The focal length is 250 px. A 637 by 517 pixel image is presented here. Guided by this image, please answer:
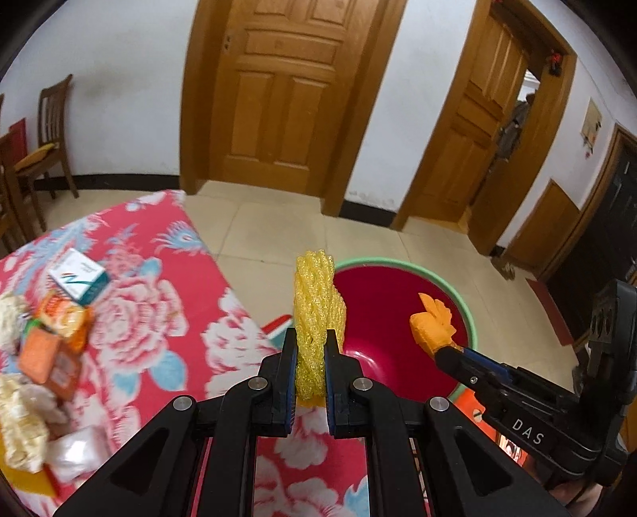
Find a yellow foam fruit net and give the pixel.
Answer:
(317, 318)

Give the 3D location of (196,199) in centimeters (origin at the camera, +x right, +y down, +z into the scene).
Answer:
(-69.0, -43.0, 129.4)

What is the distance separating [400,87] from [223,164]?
1129mm

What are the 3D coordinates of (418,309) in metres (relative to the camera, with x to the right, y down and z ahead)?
(0.175, 0.062, 0.380)

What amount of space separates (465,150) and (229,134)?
1.629 metres

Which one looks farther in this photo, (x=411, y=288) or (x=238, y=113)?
(x=238, y=113)

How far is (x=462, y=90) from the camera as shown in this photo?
2.766 feet

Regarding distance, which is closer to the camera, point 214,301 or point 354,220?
point 214,301

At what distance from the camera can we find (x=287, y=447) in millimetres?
151

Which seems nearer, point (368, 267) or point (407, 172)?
point (368, 267)

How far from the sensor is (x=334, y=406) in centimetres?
7.1

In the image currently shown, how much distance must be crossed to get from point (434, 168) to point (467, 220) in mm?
769

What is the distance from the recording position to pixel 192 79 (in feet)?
2.727

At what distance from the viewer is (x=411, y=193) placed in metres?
1.327

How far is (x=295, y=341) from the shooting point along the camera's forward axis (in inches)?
4.28

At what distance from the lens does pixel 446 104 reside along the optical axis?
919 millimetres

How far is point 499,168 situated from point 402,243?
1.243 meters

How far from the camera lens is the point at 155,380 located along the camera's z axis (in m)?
0.158
